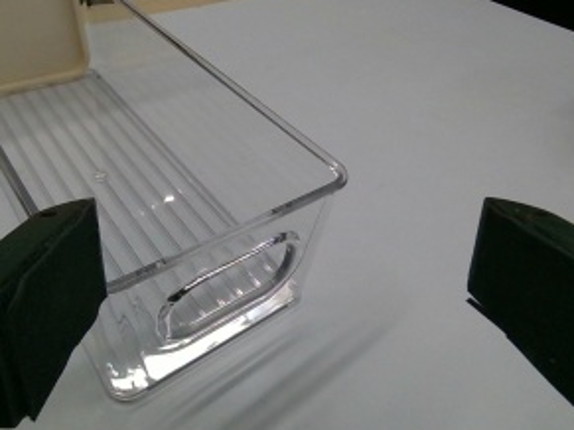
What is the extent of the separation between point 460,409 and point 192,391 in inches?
4.26

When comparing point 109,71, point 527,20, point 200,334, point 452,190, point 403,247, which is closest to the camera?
point 200,334

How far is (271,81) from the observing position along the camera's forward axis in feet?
1.149

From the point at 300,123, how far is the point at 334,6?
0.263m

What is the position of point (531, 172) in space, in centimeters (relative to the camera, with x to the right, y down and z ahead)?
(17.2, -3.0, 31.3)

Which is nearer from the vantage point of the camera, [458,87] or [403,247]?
[403,247]

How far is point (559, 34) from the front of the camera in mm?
548

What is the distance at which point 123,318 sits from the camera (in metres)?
0.123

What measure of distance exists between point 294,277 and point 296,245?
0.033 metres

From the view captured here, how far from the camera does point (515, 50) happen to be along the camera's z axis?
0.485 metres

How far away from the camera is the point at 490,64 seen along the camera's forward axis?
17.56 inches

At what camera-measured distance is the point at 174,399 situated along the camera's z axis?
159 mm

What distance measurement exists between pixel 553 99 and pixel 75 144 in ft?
1.337

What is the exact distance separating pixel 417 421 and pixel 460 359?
38 mm

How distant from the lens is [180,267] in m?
0.122

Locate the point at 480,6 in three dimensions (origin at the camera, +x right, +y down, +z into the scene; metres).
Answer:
(0.256, -0.277, 0.586)

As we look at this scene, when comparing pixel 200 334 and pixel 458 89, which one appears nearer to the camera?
pixel 200 334

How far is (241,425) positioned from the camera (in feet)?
0.515

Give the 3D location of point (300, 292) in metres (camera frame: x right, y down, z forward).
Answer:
(0.006, 0.037, 0.205)

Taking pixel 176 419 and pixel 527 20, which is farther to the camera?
pixel 527 20

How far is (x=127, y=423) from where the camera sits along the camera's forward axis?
150 millimetres

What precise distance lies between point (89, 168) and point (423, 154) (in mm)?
220

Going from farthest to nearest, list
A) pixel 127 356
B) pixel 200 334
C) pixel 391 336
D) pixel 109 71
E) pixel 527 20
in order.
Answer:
pixel 527 20 > pixel 109 71 > pixel 391 336 > pixel 200 334 > pixel 127 356
